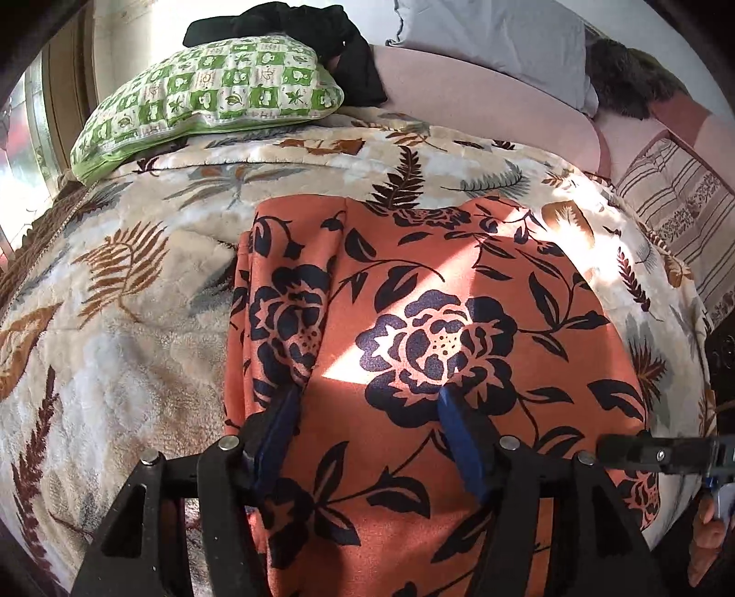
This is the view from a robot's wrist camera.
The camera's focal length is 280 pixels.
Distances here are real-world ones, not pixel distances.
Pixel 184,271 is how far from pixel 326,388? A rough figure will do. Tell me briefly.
From pixel 326,388 to pixel 184,271 it is 0.16 m.
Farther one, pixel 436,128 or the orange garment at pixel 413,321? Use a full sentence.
Of pixel 436,128 and the orange garment at pixel 413,321, the one sitting further away is pixel 436,128.
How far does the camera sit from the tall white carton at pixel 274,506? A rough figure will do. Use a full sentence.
I can't answer that: there isn't a tall white carton in the photo.
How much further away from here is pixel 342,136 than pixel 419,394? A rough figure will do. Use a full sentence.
In this image, pixel 342,136 is behind pixel 419,394 by roughly 0.28 m.
